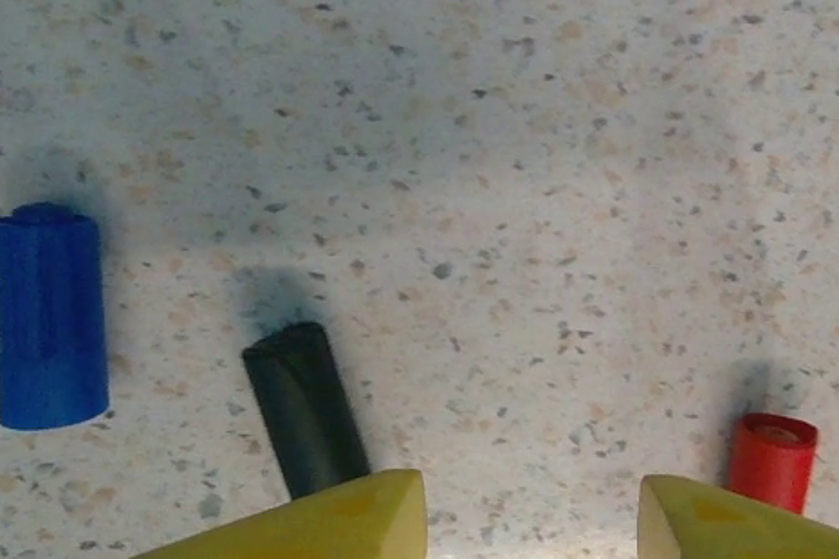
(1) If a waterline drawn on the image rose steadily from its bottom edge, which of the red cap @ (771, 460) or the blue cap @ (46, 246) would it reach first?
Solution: the red cap
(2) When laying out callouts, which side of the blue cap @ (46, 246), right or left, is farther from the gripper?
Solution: left
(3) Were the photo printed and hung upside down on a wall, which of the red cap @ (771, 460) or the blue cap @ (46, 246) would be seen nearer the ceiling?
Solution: the red cap
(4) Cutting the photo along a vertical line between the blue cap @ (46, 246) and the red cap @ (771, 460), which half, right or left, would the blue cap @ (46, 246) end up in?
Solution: left
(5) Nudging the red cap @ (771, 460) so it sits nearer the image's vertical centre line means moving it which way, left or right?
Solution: left
